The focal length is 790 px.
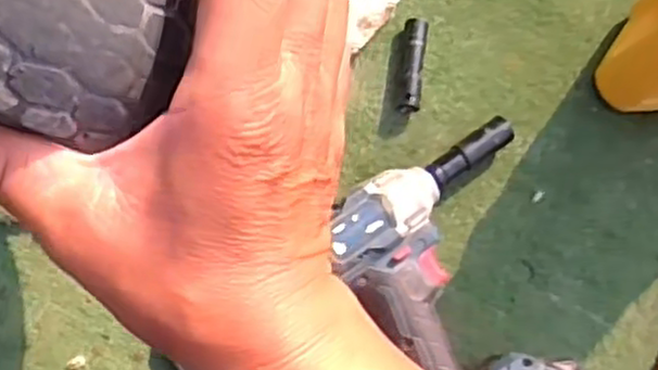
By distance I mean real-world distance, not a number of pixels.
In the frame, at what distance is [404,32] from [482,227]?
17.7cm

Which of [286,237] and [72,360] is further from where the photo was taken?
[72,360]

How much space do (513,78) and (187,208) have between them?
0.504 m

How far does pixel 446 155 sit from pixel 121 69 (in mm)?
434

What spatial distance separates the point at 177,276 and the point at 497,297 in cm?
44.6

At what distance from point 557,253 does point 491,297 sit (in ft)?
0.215

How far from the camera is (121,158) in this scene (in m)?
0.239

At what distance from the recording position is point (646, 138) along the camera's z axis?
2.232 feet

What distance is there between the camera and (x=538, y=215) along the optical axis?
0.655m

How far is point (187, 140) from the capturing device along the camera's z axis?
22.9 centimetres

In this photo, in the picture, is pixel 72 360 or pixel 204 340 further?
pixel 72 360

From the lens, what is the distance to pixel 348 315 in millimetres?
279

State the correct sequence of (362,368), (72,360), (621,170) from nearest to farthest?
(362,368)
(72,360)
(621,170)

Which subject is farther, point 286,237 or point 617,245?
point 617,245

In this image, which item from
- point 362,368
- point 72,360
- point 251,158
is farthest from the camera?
point 72,360

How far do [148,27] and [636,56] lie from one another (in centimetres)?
48.9

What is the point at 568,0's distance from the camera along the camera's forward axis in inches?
27.38

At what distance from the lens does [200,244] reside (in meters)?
0.238

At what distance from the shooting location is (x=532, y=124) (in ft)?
2.237

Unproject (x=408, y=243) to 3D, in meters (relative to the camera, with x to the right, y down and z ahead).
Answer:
(0.060, 0.045, 0.601)

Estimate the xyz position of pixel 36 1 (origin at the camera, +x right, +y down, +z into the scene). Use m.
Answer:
(-0.076, -0.048, 0.201)

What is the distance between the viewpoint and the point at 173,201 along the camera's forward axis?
23.3 centimetres

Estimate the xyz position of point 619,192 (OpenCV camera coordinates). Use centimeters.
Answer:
(24.0, 0.7, 66.6)
